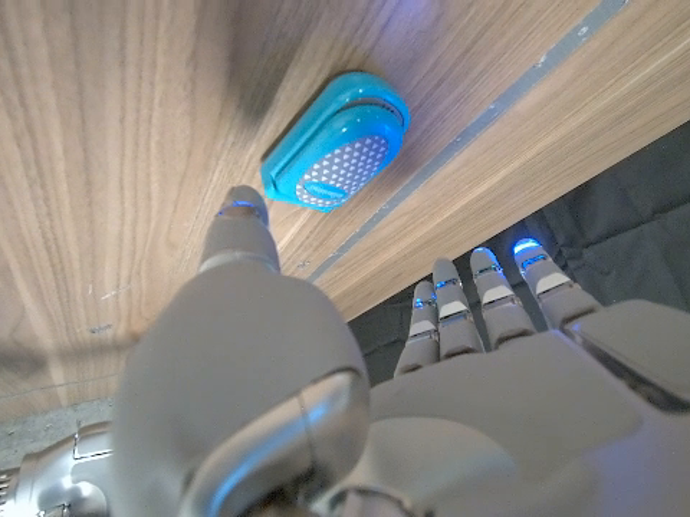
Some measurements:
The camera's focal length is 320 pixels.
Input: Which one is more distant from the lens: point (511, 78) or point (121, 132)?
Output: Probably point (511, 78).
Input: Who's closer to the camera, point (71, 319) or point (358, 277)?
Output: Should be point (71, 319).
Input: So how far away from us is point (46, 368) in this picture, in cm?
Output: Point (46, 368) sits about 44.7 cm away.
